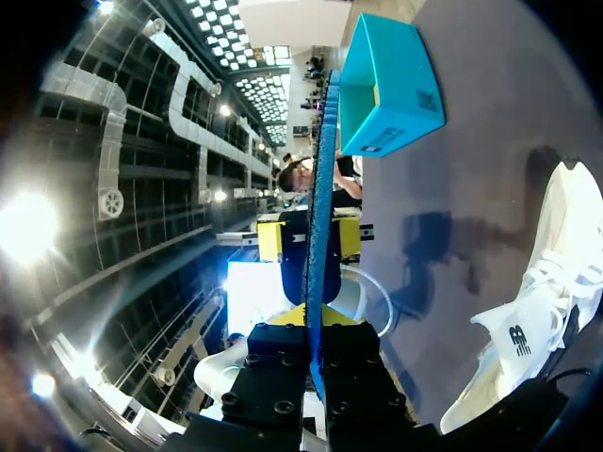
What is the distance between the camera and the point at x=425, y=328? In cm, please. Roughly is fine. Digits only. 35
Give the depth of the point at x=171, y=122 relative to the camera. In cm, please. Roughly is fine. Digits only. 363
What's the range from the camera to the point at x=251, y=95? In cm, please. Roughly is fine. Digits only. 644
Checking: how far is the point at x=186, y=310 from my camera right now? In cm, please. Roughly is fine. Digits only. 490
